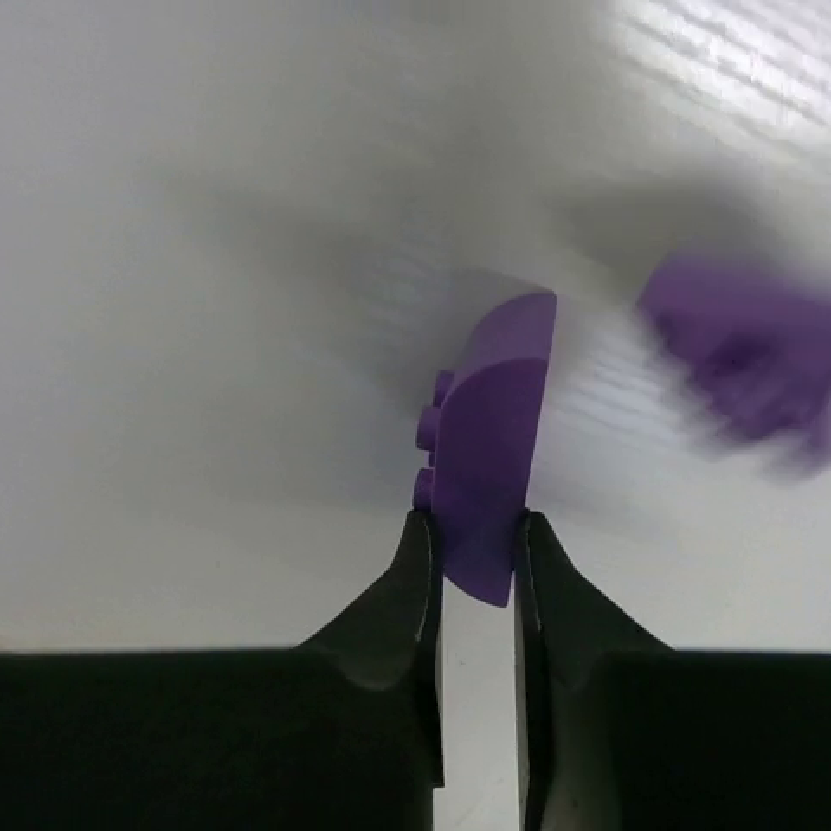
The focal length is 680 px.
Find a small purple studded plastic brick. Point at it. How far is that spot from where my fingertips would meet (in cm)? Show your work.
Where the fingertips would meet: pixel (482, 523), depth ≈ 14.9 cm
Small purple studded plastic brick: pixel (492, 433), depth ≈ 12.7 cm
Forward = object depth − fingertip depth = 12.7 − 14.9 = -2.2 cm
Right of the fingertips ≈ 0.2 cm
Down from the fingertips ≈ -2.0 cm
Total distance = √(forward² + right² + down²) = √((-2.2)² + 0.2² + (-2.0)²) = 3.0 cm
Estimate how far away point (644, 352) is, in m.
0.15
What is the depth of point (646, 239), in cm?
13.9
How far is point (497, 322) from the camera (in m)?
0.14
